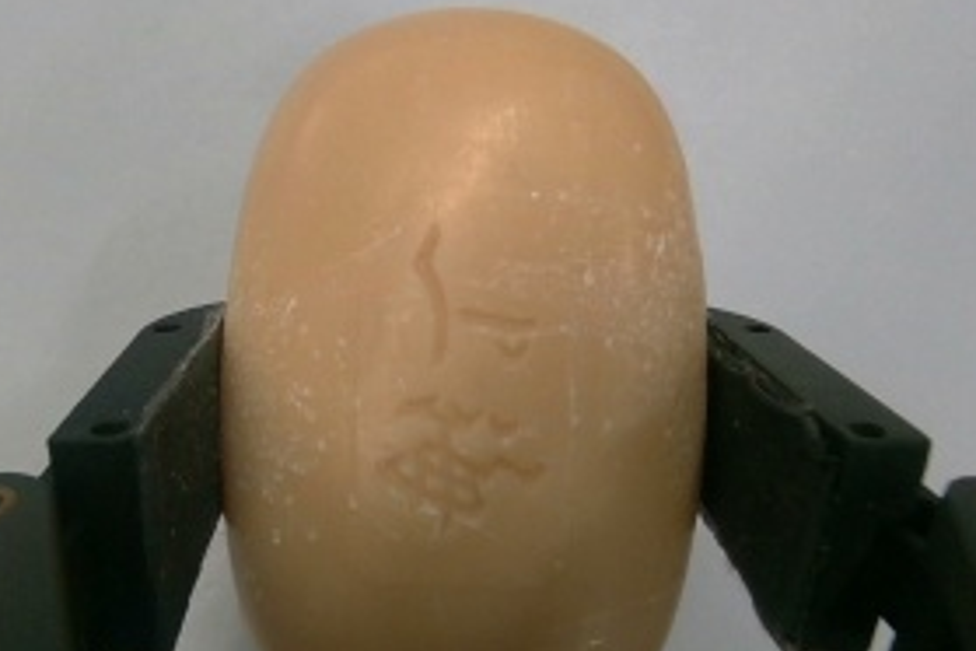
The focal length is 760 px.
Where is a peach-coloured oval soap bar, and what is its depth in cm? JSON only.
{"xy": [463, 369], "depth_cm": 7.3}
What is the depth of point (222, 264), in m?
0.14
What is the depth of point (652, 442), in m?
0.08
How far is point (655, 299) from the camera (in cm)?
7.8
